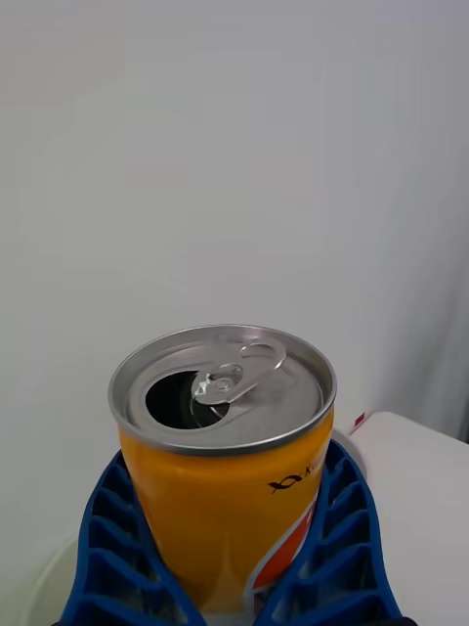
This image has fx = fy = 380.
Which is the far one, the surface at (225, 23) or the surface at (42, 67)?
surface at (225, 23)
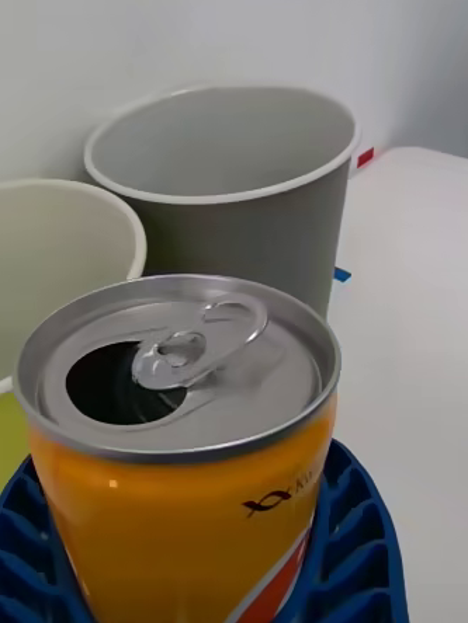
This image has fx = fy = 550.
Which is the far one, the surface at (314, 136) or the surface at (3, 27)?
surface at (314, 136)
